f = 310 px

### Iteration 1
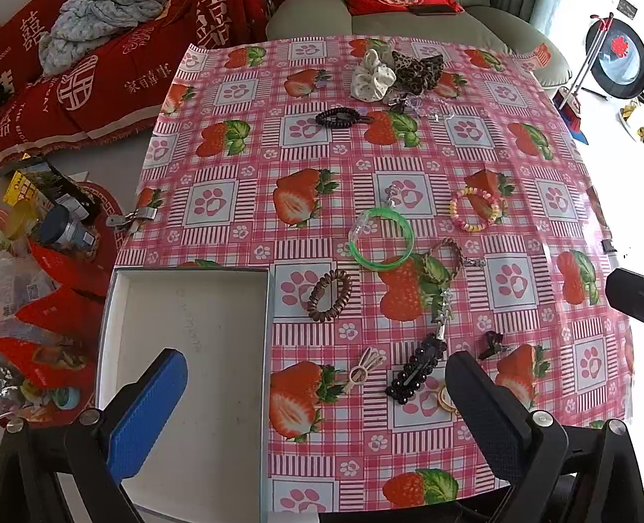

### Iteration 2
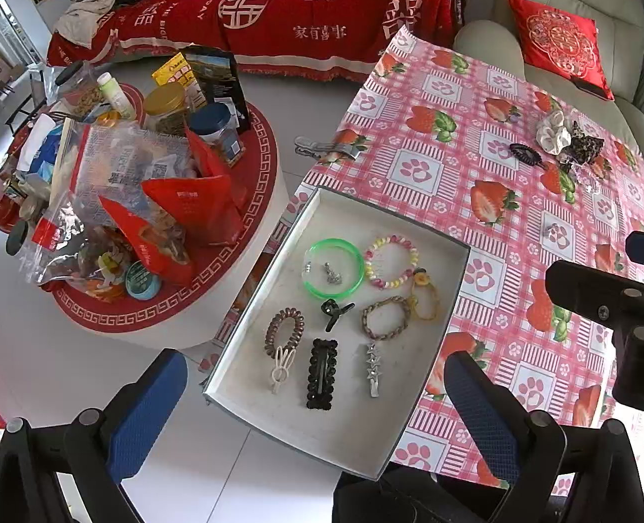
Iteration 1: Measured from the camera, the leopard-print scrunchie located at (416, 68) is 433 mm away.
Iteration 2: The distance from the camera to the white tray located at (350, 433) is 303 mm.
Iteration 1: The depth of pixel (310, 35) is 665 mm.
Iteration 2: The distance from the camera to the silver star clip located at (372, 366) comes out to 324 mm.
